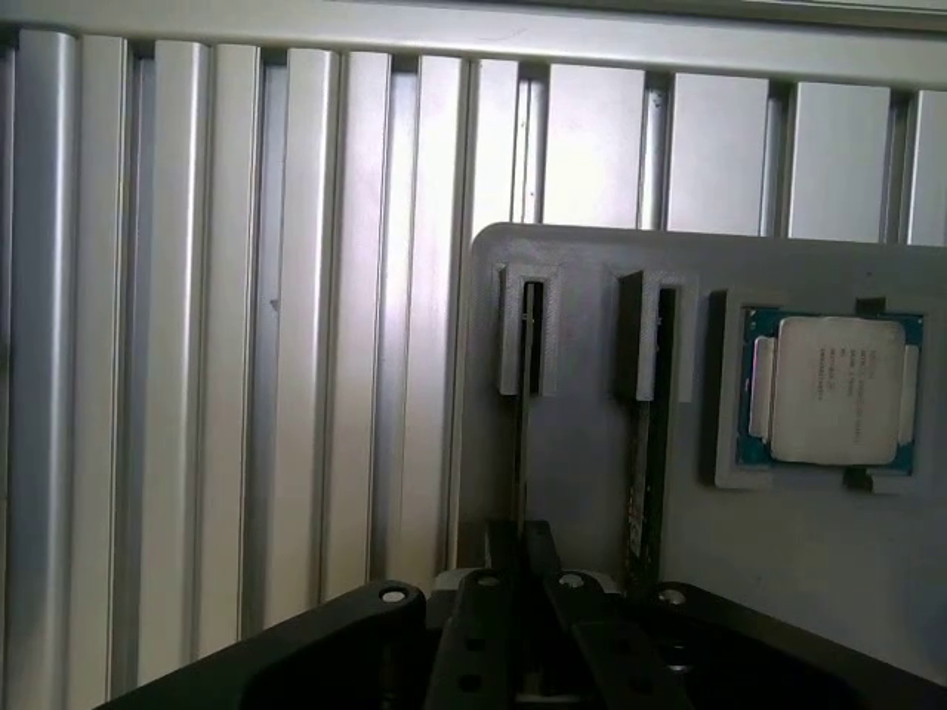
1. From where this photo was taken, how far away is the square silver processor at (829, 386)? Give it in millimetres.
166
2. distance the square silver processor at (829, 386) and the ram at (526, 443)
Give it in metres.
0.088
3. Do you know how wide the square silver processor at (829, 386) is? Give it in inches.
1.5
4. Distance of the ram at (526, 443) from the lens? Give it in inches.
6.8
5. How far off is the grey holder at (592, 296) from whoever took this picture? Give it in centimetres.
17.6
